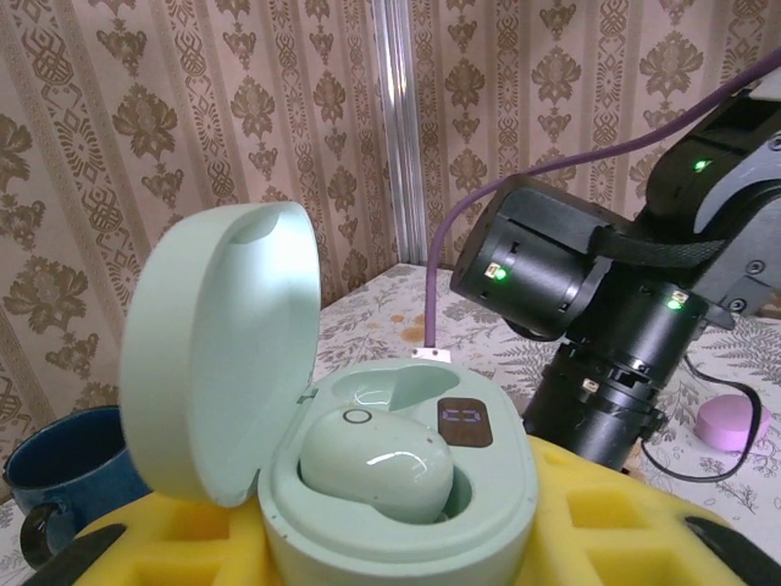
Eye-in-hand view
- If you stood in front of the camera facing into its lens, which hand would be on the side of the lid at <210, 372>: left or right?
- right
- Would pushing the lid away from the earbud at <378, 458> send it rightward in this image?
- no
- If you cut the picture in two and binned the half with the part of the charging case at <221, 402>, which half, right or left, did you bin?
- left
